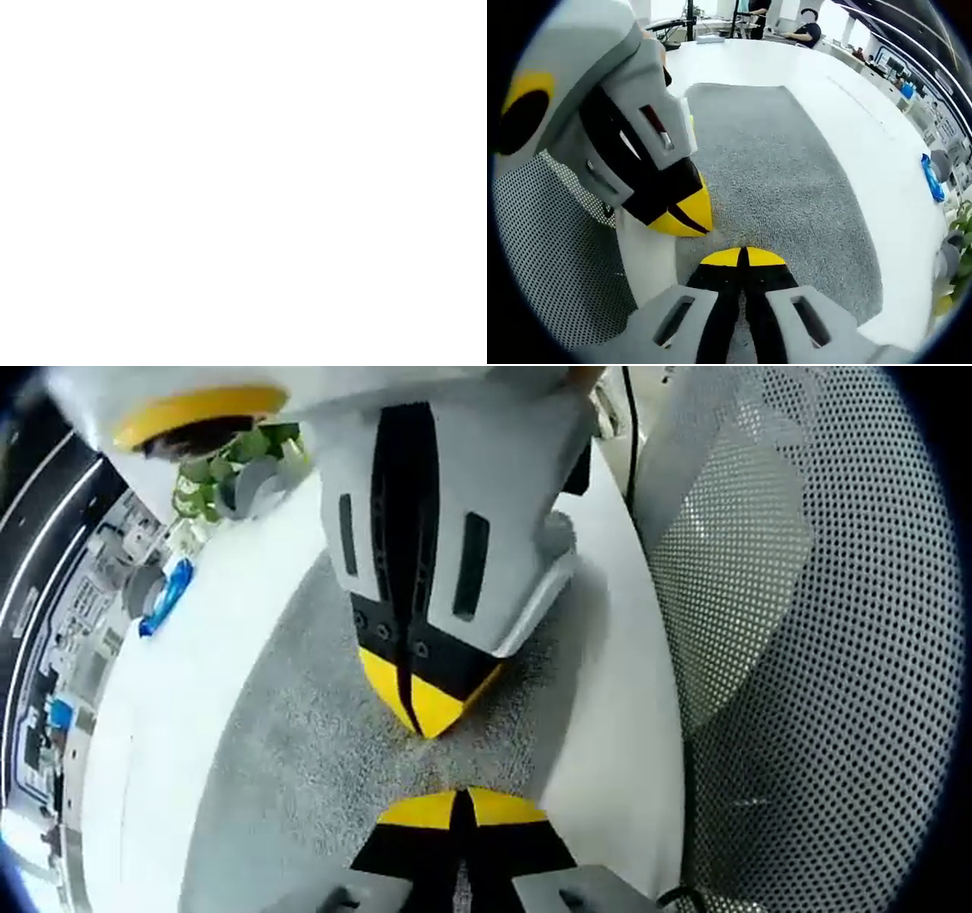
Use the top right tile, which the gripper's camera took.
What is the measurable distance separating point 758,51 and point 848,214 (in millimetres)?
554

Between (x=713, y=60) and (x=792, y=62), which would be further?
(x=792, y=62)

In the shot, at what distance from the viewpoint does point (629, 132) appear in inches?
2.49

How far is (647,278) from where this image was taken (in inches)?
3.94

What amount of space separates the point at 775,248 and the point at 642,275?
0.388ft

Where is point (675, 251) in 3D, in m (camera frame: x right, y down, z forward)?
(-0.053, 0.063, 0.117)

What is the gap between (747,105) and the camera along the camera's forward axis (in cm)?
22.4

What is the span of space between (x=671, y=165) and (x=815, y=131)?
20.8 cm

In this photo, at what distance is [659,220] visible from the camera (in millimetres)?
99

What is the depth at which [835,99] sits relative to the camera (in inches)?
11.47

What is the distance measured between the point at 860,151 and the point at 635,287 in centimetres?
34.1

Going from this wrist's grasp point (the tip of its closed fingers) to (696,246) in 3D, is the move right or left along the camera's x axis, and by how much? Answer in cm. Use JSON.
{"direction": "left", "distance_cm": 4.6}

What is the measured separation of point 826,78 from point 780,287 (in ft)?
1.77

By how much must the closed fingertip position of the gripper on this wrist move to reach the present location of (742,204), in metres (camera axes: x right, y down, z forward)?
(-0.007, -0.031, 0.015)

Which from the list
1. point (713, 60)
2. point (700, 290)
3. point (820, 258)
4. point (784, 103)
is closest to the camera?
point (700, 290)

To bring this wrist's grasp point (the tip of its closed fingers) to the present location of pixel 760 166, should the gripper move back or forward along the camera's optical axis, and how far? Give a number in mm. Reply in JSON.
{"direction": "forward", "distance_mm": 38}

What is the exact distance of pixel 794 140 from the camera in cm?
19.3

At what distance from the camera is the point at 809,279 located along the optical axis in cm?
10.4

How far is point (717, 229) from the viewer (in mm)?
129

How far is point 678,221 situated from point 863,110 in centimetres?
48.1

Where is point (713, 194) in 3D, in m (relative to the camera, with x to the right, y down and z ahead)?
(-0.022, 0.016, 0.146)

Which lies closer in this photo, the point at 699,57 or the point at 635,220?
the point at 635,220

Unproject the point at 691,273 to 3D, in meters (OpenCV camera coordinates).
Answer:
(-0.038, 0.078, 0.109)

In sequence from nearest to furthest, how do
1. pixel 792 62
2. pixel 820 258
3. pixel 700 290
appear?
pixel 700 290 → pixel 820 258 → pixel 792 62

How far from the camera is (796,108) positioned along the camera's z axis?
236 mm

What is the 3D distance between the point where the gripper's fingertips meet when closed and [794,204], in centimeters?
5.4

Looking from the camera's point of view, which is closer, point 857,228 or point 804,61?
point 857,228
